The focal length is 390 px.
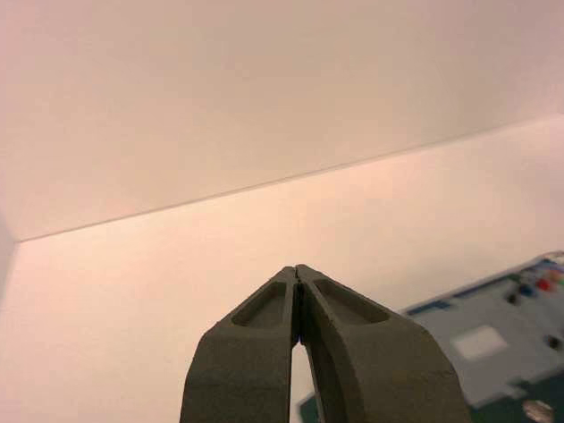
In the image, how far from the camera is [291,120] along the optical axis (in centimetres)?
61.9

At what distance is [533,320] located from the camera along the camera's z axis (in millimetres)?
409

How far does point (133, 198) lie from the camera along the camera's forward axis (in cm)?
61.1

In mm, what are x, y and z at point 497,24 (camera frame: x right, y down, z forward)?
(351, -305, 641)

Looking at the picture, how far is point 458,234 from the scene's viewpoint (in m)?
0.574

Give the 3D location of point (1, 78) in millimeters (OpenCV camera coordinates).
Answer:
(-335, -159, 450)

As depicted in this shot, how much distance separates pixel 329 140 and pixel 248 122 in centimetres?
15.1

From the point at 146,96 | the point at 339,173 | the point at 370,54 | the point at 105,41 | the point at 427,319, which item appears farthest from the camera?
the point at 339,173

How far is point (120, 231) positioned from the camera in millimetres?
604

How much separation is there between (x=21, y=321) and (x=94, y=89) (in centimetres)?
31.7

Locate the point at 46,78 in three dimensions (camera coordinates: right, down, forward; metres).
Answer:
(-0.289, -0.164, 0.466)

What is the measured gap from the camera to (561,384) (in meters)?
0.360

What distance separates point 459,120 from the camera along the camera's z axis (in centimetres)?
74.4

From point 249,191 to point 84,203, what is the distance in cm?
26.2

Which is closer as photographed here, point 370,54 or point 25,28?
point 25,28

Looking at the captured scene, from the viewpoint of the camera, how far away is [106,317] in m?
0.489

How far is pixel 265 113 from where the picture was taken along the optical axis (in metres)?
0.596

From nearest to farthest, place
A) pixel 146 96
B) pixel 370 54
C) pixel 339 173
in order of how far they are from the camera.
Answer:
pixel 146 96 → pixel 370 54 → pixel 339 173

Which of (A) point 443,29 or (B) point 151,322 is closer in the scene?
(B) point 151,322

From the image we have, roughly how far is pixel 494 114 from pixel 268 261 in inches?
21.65

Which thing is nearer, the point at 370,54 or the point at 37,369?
the point at 37,369

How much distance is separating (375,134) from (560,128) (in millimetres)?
385

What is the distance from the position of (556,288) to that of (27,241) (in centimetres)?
72.6
